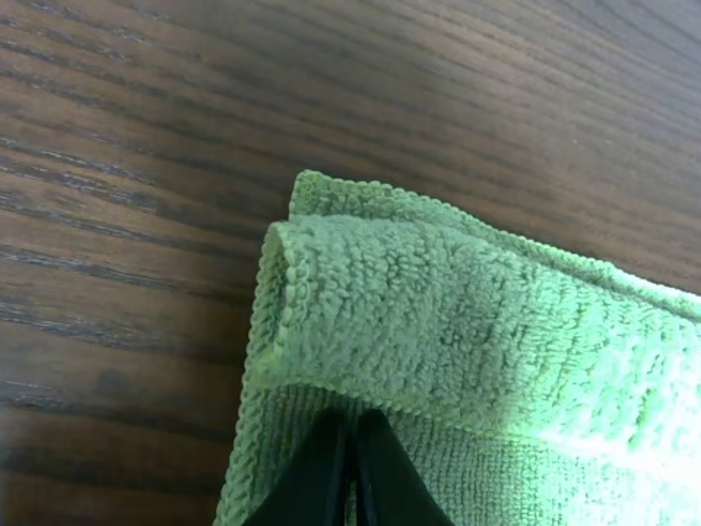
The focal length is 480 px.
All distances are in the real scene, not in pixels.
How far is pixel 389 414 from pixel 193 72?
0.278ft

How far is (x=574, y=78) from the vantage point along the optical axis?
0.159 m

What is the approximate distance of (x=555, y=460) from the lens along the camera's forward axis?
11.6 cm

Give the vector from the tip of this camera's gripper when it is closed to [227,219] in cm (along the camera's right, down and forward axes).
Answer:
(-2.4, -4.3, 0.4)

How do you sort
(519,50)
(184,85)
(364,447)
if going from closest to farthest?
(364,447) < (184,85) < (519,50)

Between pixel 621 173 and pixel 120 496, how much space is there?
6.68 inches

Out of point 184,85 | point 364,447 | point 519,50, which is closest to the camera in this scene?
point 364,447

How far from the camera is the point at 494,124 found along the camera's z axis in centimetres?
13.9

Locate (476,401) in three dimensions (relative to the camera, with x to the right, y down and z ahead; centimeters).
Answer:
(2.7, 3.0, 10.2)

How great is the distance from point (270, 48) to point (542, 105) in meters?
0.088

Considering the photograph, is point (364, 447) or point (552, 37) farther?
point (552, 37)

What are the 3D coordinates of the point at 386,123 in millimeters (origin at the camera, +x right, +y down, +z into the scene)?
(9, -36, 122)

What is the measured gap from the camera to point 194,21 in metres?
0.105

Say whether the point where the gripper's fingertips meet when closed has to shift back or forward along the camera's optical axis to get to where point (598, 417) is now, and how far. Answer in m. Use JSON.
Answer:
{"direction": "forward", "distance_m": 0.018}

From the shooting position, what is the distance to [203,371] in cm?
9.2

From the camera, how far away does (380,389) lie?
0.094 meters

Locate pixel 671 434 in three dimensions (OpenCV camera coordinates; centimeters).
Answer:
(8.2, 4.4, 12.1)

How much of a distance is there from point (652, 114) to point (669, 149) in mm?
15

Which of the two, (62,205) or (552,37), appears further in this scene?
(552,37)

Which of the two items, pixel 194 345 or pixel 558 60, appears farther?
pixel 558 60

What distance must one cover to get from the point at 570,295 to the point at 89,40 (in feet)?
0.383

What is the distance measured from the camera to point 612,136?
0.162 m

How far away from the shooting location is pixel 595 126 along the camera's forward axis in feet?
0.522

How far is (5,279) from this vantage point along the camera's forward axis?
0.265ft

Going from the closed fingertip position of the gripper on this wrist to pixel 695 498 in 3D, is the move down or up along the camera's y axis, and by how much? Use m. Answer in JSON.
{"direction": "down", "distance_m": 0.034}

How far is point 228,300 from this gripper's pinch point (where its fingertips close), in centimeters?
3.5

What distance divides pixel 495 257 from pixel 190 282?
6.5 cm
